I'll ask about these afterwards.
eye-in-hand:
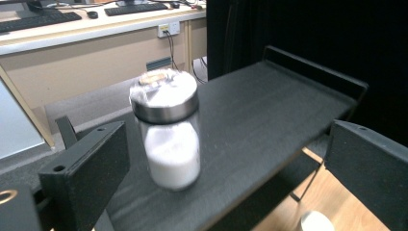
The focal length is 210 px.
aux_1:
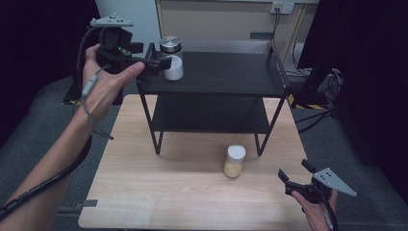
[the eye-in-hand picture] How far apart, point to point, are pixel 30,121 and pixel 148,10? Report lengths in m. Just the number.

1.17

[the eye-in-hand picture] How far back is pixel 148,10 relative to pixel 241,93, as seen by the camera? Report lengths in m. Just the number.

1.20

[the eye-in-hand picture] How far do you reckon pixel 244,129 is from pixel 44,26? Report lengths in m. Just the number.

1.56

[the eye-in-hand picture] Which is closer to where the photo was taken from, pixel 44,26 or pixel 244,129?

pixel 244,129

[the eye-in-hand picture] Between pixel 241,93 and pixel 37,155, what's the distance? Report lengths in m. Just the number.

1.84

